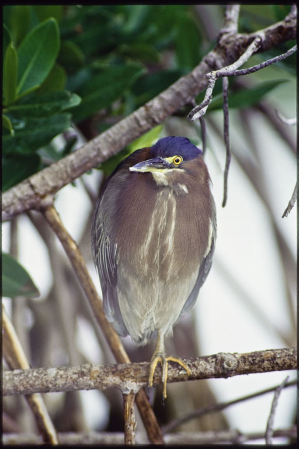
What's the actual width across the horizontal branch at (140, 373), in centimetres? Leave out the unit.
2.4
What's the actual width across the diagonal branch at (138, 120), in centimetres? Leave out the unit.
2.6
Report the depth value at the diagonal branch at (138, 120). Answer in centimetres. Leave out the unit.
81.5
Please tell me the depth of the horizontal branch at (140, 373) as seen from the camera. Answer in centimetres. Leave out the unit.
73.0
